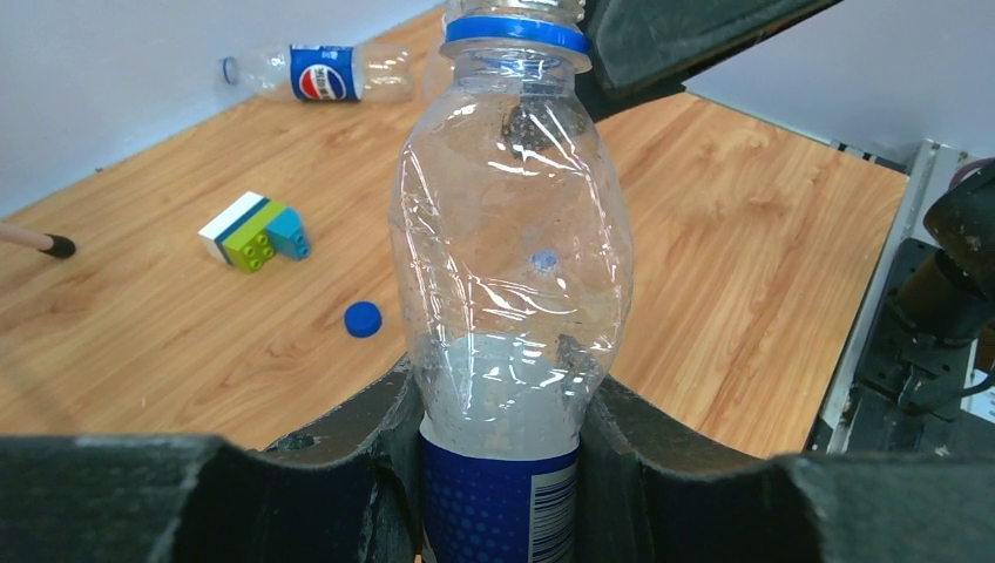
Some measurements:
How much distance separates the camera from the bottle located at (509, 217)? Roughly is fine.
93 millimeters

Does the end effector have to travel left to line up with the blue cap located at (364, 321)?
yes

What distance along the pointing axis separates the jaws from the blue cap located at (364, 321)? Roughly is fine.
158 millimeters

